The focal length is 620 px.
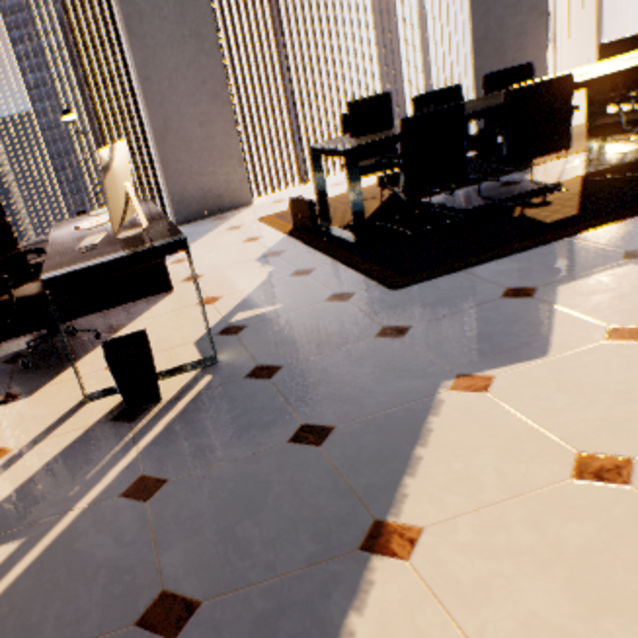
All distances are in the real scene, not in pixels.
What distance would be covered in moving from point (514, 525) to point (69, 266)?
2477 millimetres

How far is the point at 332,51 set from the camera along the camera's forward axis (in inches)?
2550

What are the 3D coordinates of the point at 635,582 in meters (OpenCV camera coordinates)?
(0.81, 0.71, 1.78)

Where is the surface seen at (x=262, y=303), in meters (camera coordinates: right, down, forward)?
(-0.42, -0.10, 4.41)

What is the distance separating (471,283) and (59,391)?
2582 millimetres

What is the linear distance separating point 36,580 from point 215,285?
3.24m

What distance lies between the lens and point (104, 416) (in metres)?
3.17

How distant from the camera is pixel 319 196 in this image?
5.94 metres

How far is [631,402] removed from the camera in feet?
8.50

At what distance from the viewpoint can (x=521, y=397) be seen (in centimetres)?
274

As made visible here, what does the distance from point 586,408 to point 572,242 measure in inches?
81.0

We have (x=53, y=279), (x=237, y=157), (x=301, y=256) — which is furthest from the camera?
(x=237, y=157)

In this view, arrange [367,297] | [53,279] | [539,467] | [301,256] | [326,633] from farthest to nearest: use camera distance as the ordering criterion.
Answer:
[301,256] > [367,297] > [53,279] > [539,467] > [326,633]

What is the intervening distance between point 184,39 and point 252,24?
59450 mm

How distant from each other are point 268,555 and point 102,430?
4.58 feet

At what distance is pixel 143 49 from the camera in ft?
23.0

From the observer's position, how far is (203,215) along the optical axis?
774cm

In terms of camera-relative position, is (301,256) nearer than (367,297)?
No

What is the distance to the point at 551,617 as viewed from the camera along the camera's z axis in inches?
66.6

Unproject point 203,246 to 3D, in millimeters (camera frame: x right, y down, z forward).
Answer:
(-1212, -720, 6387)

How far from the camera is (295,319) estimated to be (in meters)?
4.02

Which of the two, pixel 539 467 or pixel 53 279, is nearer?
pixel 539 467

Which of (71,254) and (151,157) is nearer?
(71,254)
